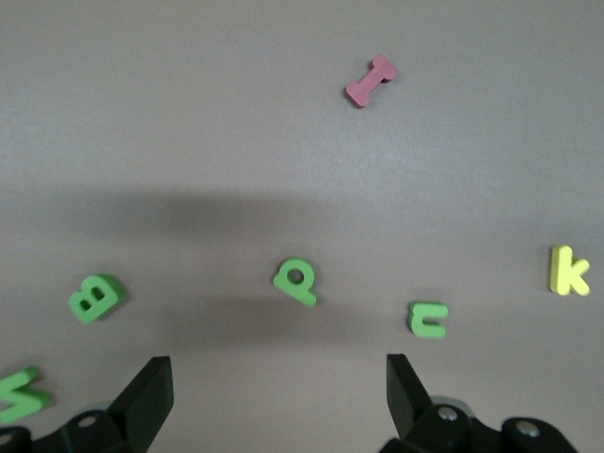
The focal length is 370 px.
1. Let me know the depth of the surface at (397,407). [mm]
129
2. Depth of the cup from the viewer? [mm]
Cup not visible.
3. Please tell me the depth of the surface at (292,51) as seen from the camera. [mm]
234
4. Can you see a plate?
No.
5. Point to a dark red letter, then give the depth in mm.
(370,81), 230 mm
